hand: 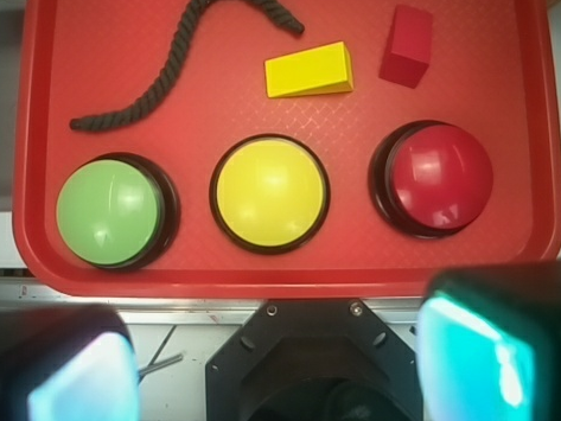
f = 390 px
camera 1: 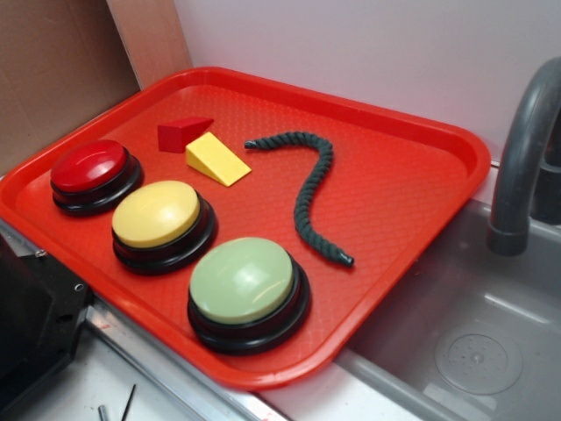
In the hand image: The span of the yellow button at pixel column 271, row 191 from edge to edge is 8.1 cm.
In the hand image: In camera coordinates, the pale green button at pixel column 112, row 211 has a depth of 25.9 cm.
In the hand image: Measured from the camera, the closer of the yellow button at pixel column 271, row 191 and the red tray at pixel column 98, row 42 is the yellow button.
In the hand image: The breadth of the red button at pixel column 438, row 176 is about 7.3 cm.
